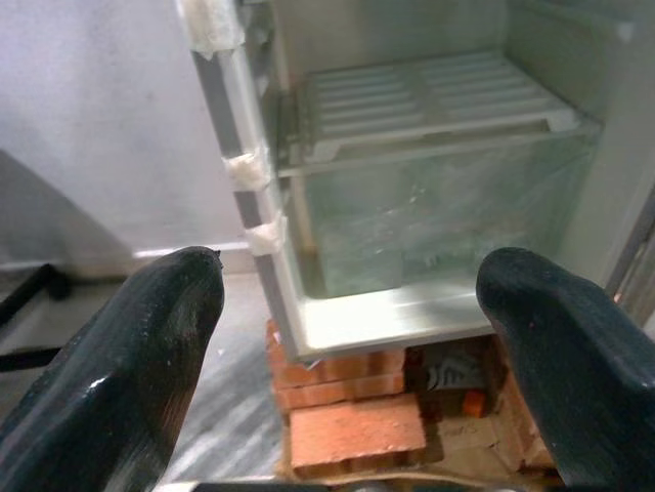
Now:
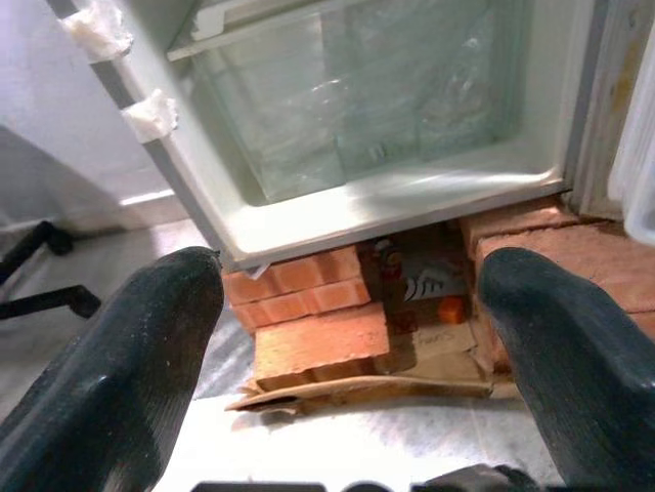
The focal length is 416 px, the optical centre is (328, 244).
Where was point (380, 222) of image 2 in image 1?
[436, 331]
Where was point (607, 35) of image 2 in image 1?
out of view
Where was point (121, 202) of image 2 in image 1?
[135, 254]
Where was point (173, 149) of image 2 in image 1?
[280, 262]
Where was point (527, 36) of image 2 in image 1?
[578, 190]
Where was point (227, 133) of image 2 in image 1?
[307, 237]
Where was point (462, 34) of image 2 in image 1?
[528, 183]
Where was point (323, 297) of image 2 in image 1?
[362, 386]
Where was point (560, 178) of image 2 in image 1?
hidden
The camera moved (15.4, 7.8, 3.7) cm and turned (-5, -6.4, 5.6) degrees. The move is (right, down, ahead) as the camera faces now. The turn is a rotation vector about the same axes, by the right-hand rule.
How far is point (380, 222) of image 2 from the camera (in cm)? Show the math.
Same point in image 1: (436, 331)
Lens distortion: small
With the camera's turn undone = (436, 331) rotated by (5, 6.4, -5.6) degrees = (492, 283)
Disparity in x = 492 - 380 = 112 px
Pixels from centre = 492 - 328 = 164 px
Depth = (focal length * move right - pixels from centre * move ahead) / disparity = (416 * 15.4 - 164 * 3.7) / 112 = (6406.4 - 606.8) / 112 = 5799.6 / 112 = 51.8 cm
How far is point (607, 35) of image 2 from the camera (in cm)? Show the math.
Same point in image 1: out of view, so can't triangulate
Depth by eye ~ 33.8 cm
